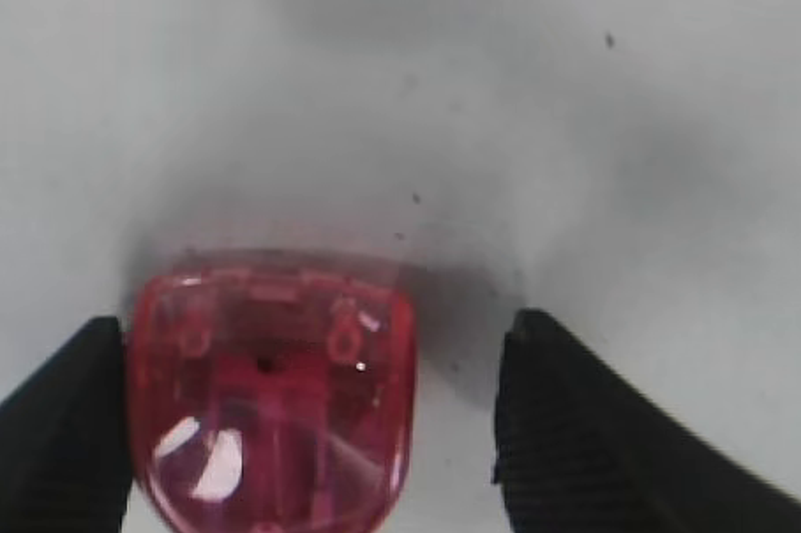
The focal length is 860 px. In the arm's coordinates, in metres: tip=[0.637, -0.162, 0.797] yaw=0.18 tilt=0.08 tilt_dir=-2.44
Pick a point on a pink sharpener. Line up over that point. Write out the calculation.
Pink sharpener: at (272, 406)
Spot straight below the gripper: (310, 340)
Gap right in the picture: about -0.004 m
Gap up in the picture: about 0.001 m
Picture right, in the arm's axes = (cos(yaw), sin(yaw)) = (cos(0.18), sin(0.18)) = (0.984, 0.179)
Picture up, in the arm's axes = (-sin(yaw), cos(yaw)) = (-0.179, 0.984)
Move = gap right * picture right + gap up * picture up = -0.004 * (0.984, 0.179) + 0.001 * (-0.179, 0.984) = (-0.004, 0.000) m
Target = tip + move = (0.637, -0.162) + (-0.004, 0.000) = (0.633, -0.162) m
Distance to move = sqrt((-0.004)^2 + 0.000^2) = 0.004 m
Lined up already (within 0.02 m)? 0.004 < 0.02, so yes
